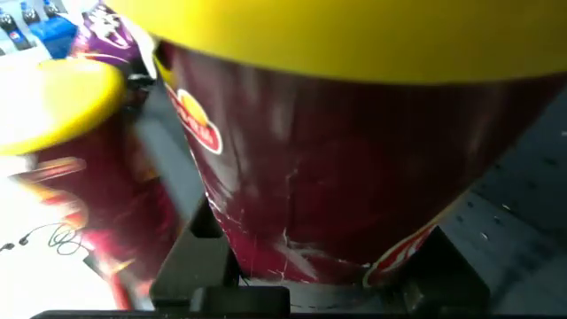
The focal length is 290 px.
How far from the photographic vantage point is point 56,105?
0.133 m

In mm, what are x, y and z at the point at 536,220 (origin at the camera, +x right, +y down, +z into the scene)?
(227, 55, 257)

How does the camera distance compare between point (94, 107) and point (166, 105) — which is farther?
point (166, 105)

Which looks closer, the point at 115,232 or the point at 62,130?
the point at 62,130

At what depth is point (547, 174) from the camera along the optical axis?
0.232m

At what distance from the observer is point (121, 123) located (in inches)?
5.79

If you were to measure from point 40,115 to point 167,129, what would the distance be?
348 millimetres

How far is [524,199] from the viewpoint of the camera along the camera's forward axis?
10.08 inches

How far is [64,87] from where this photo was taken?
142 mm

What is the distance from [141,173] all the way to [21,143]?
5.7cm

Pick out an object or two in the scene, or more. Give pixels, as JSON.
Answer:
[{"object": "held can", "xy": [292, 185]}]

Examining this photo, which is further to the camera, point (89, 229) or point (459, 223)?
point (459, 223)

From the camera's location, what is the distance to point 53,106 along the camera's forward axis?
13.2 cm

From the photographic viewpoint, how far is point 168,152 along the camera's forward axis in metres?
0.431

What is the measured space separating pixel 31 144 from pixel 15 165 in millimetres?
14

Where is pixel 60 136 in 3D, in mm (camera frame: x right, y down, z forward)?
(-96, -10, 125)

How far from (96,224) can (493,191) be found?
0.326m

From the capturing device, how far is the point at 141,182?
0.565 ft
